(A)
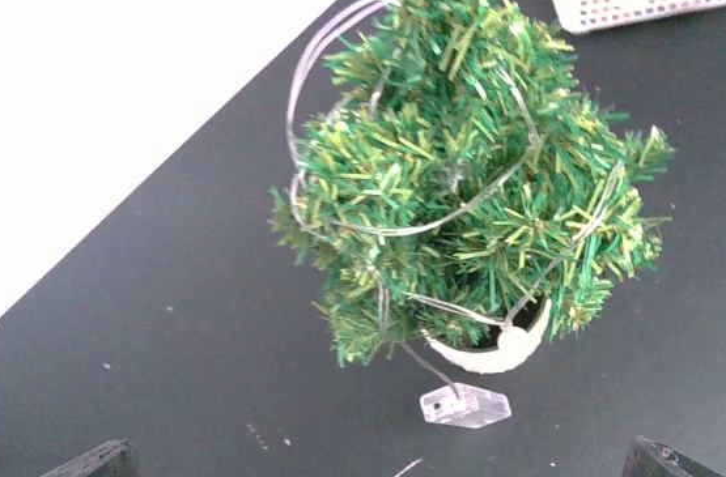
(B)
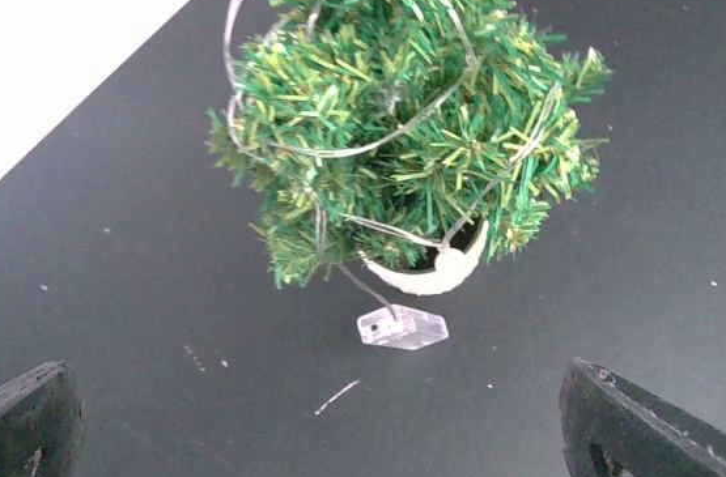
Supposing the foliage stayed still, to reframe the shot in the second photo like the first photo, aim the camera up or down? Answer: up
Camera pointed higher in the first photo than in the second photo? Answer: yes
